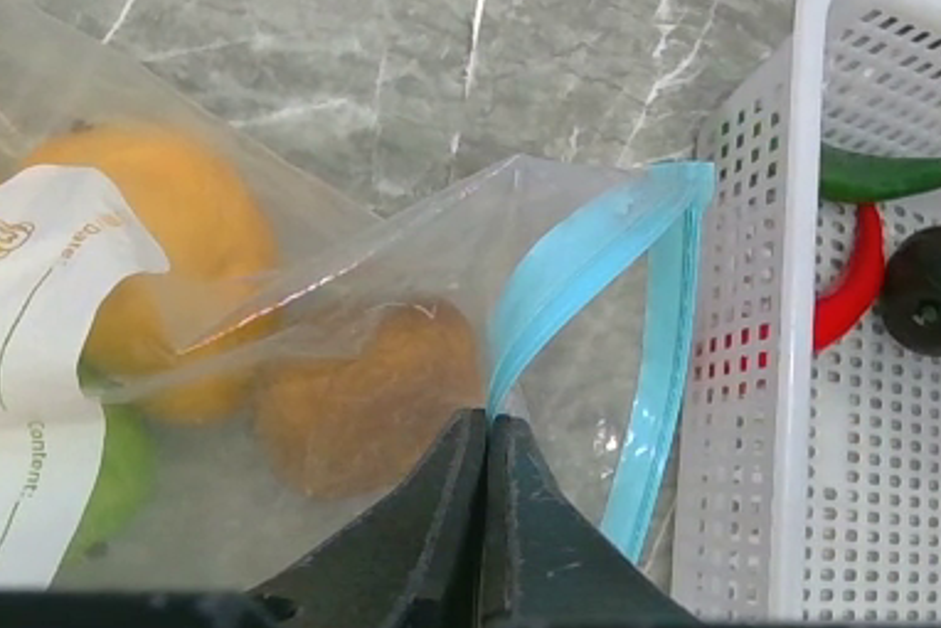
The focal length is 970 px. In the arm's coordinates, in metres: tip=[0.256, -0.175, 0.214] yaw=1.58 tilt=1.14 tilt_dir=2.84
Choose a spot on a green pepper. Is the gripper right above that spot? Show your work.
Green pepper: pixel (856, 178)
Where the gripper would land: (174, 454)
Error right in the picture ~ 0.293 m
Error up in the picture ~ 0.137 m
Picture right, in the arm's axes = (cos(yaw), sin(yaw)) = (cos(1.58), sin(1.58)) = (-0.009, 1.000)
Picture up, in the arm's axes = (-sin(yaw), cos(yaw)) = (-1.000, -0.009)
Move = error right * picture right + error up * picture up = 0.293 * (-0.009, 1.000) + 0.137 * (-1.000, -0.009) = (-0.140, 0.292) m
Target = tip + move = (0.256, -0.175) + (-0.140, 0.292) = (0.116, 0.117) m
Length of the move = sqrt((-0.140)**2 + 0.292**2) = 0.324 m
Lined up (within 0.02 m)? 0.324 >= 0.02, so no
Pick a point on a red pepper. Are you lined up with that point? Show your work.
Red pepper: pixel (843, 304)
Where the gripper would land: (174, 454)
Error right in the picture ~ 0.290 m
Error up in the picture ~ 0.076 m
Picture right, in the arm's axes = (cos(yaw), sin(yaw)) = (cos(1.58), sin(1.58)) = (-0.009, 1.000)
Picture up, in the arm's axes = (-sin(yaw), cos(yaw)) = (-1.000, -0.009)
Move = error right * picture right + error up * picture up = 0.290 * (-0.009, 1.000) + 0.076 * (-1.000, -0.009) = (-0.079, 0.289) m
Target = tip + move = (0.256, -0.175) + (-0.079, 0.289) = (0.177, 0.114) m
Length of the move = sqrt((-0.079)**2 + 0.289**2) = 0.300 m
Lined up (within 0.02 m)? 0.300 >= 0.02, so no
